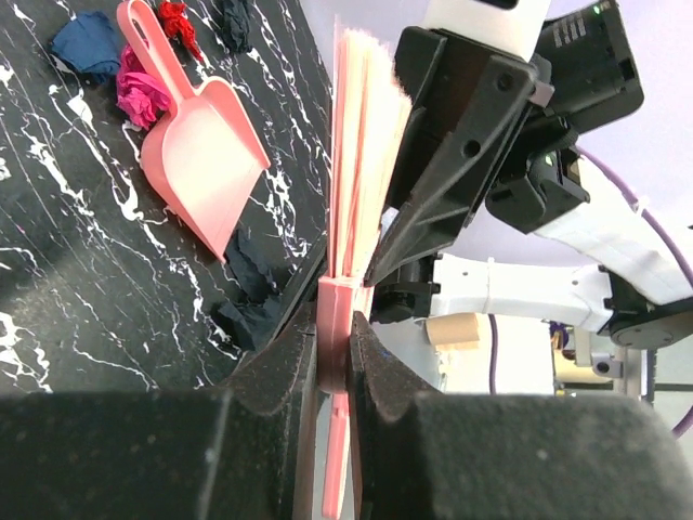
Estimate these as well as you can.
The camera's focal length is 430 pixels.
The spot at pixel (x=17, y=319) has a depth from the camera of 25.2 centimetres.
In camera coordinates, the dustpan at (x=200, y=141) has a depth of 40.0 centimetres.
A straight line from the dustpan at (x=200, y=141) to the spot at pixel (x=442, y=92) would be 26.4 centimetres long.
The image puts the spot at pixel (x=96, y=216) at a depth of 30.3 centimetres.
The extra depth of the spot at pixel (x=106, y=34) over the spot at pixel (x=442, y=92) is 8.8 centimetres.
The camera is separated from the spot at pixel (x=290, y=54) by 56.6 centimetres.
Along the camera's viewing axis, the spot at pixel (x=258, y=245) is 46.4 centimetres out.
